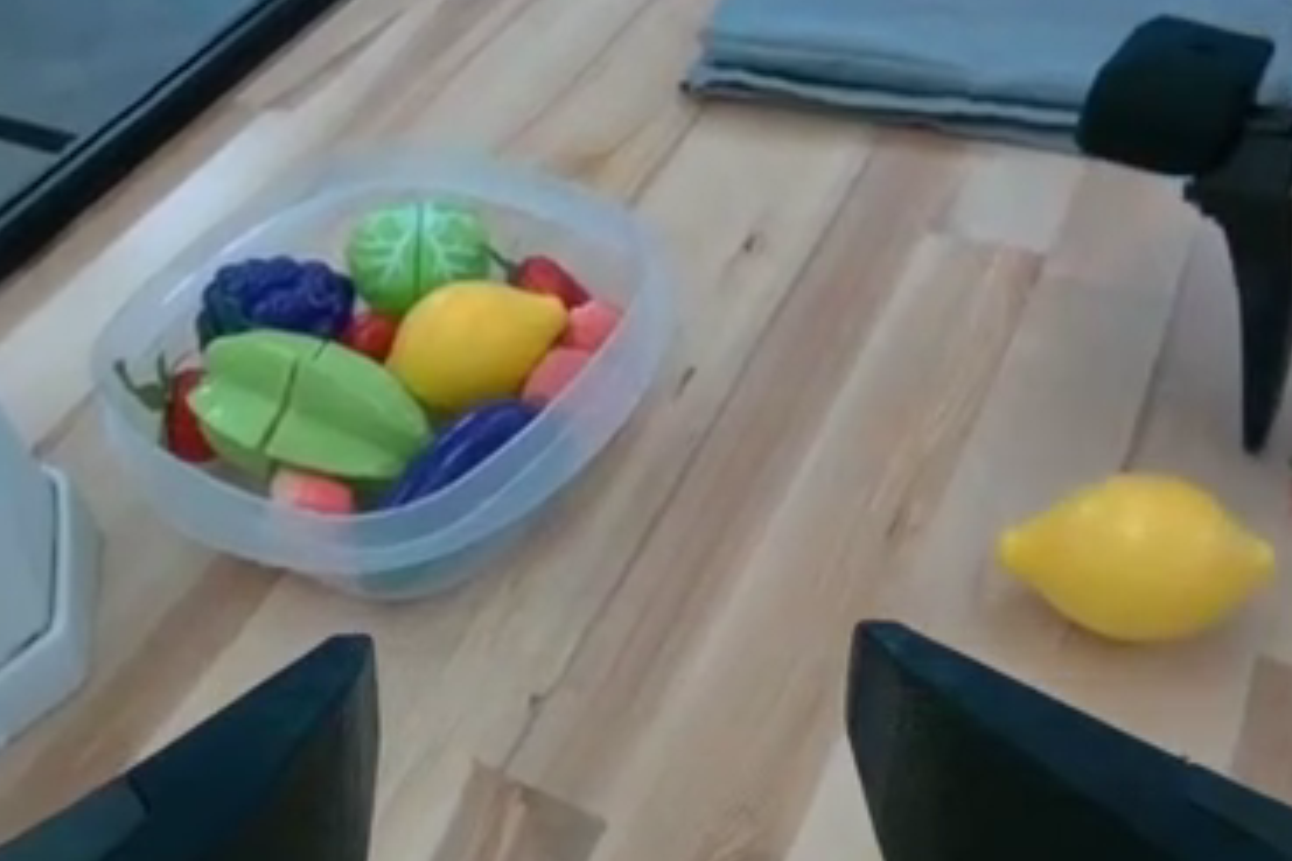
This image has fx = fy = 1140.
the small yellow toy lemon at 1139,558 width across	2 inches
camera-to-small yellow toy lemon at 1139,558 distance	11 inches
